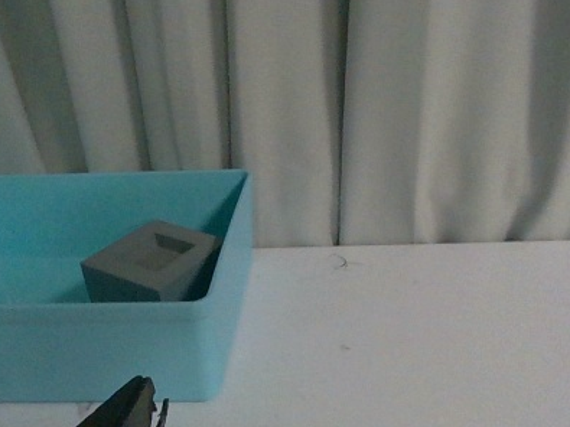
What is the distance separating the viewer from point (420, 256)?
2.041 feet

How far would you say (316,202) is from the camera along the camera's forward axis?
0.63 metres

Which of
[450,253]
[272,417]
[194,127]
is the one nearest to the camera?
[272,417]

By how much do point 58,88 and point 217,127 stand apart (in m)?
0.16

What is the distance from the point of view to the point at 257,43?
1.755ft

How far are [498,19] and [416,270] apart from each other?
0.836 ft

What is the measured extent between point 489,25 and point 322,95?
0.548ft

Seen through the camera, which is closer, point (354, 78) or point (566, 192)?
point (354, 78)

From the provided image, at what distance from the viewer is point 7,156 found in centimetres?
61.6

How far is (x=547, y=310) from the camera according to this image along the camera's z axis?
52.4 centimetres

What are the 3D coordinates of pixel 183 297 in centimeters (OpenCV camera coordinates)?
(-8.2, 6.9, 47.2)

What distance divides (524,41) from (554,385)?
0.31 metres

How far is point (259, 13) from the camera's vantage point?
522mm

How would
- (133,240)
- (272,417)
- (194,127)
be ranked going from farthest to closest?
(194,127), (133,240), (272,417)

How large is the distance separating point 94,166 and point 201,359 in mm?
282

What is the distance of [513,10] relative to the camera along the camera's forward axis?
0.52 meters

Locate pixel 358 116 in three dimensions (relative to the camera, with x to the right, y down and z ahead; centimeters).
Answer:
(7.2, -9.4, 56.5)

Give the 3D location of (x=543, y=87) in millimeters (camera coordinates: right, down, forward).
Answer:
(252, -123, 555)

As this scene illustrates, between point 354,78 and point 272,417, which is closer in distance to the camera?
point 272,417

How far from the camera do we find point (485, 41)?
0.53 m

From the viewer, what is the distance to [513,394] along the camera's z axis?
43.4 cm

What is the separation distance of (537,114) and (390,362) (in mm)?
295

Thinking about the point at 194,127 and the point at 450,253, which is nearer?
the point at 194,127
